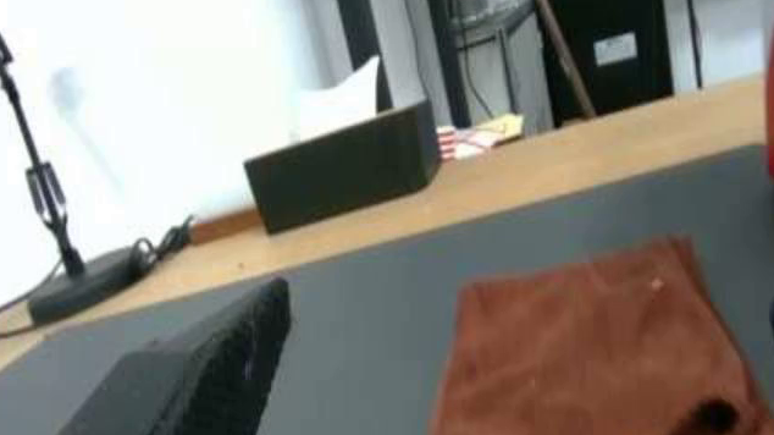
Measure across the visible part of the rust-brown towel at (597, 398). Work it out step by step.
True size ≈ 14.2 cm
Edge pixels: (440, 395), (763, 402)
Size in pixels = √((763 − 440)² + (402 − 395)²) = 323 px
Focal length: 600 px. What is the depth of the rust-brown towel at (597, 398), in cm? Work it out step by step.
Depth = focal length × true size / size in pixels = 600 × 14.2 / 323 = 26.4 cm
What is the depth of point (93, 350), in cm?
59.0
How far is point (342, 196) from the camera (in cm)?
74.1
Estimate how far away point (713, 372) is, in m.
0.231
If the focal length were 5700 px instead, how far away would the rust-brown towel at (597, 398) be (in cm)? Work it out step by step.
Depth = focal length × true size / size in pixels = 5700 × 14.2 / 323 = 250.6 cm
